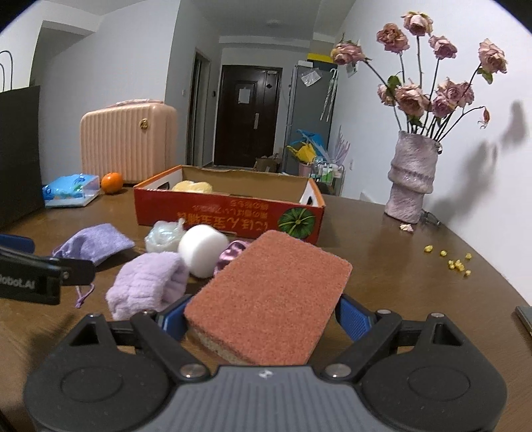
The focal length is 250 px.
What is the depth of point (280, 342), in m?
0.10
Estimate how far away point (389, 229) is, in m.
0.53
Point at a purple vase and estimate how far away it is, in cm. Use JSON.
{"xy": [412, 171], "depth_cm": 53.3}
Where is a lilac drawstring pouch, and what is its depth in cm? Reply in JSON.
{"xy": [96, 243], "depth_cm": 27.9}
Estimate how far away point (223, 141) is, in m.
4.68
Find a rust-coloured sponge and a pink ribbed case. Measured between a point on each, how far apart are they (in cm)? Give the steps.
Rust-coloured sponge: pixel (265, 311), depth: about 11.6 cm
Pink ribbed case: pixel (130, 138), depth: about 56.2 cm
Gap across the image: about 48.6 cm
Depth gap = 56.2 - 11.6 = 44.6 cm
Straight-line distance = sqrt(gap across the image^2 + depth gap^2) = sqrt(48.6^2 + 44.6^2) = 66.0 cm
